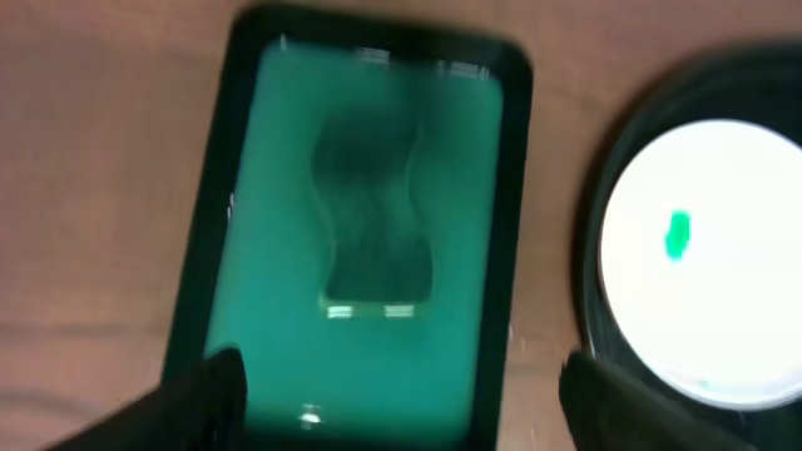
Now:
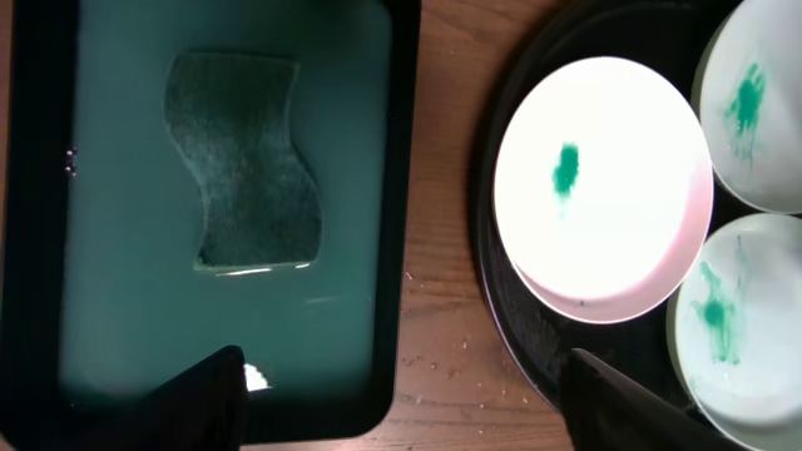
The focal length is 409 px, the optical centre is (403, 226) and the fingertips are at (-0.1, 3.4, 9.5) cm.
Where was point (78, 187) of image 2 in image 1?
[234, 227]
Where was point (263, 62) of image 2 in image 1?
[393, 124]
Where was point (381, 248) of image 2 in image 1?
[487, 298]
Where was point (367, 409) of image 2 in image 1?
out of view
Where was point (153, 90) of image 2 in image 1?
[303, 147]
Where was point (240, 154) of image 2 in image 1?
[368, 203]
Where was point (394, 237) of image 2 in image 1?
[500, 288]
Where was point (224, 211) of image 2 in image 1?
[349, 254]
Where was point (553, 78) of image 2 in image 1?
[664, 140]
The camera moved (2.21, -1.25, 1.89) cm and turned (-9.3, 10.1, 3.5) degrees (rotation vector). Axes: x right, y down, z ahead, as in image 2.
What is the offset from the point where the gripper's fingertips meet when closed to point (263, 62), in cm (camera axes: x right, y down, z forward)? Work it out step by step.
In image 1: (393, 124)
Lens distortion: small
Without the rotation = (393, 124) rotated by (9.3, -10.1, -3.5) degrees = (308, 50)
Parallax in x = 308 - 263 = 45 px
Pixels from centre = 308 - 403 = -95 px
Depth = (focal length × move right - pixels from centre × move ahead) / parallax = (409 × 2.21 - (-95) × 1.89) / 45 = (903.89 - (-179.55)) / 45 = 1083.44 / 45 = 24.1 cm
Right of the camera = (x - centre x) × depth / focal length = (263 - 403) × 24.1 / 409 = -8.2 cm
Down from the camera = (y - centre y) × depth / focal length = (62 - 226) × 24.1 / 409 = -9.7 cm
Offset = (right, down, depth) - fingertips = (-8.2, -9.7, 24.1) - (-0.1, 3.4, 9.5) = (-8.1, -13.1, 14.6) cm
Between the fingers? no
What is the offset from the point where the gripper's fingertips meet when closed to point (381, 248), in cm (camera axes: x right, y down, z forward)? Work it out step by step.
In image 1: (487, 298)
Lens distortion: small
Without the rotation = (487, 298) rotated by (9.3, -10.1, -3.5) degrees = (415, 227)
Parallax in x = 415 - 381 = 34 px
Pixels from centre = 415 - 403 = 12 px
Depth = (focal length × move right - pixels from centre × move ahead) / parallax = (409 × 2.21 - 12 × 1.89) / 34 = (903.89 - 22.68) / 34 = 881.21 / 34 = 25.9 cm
Right of the camera = (x - centre x) × depth / focal length = (381 - 403) × 25.9 / 409 = -1.4 cm
Down from the camera = (y - centre y) × depth / focal length = (248 - 226) × 25.9 / 409 = 1.4 cm
Offset = (right, down, depth) - fingertips = (-1.4, 1.4, 25.9) - (-0.1, 3.4, 9.5) = (-1.3, -2.0, 16.4) cm
Between the fingers? no
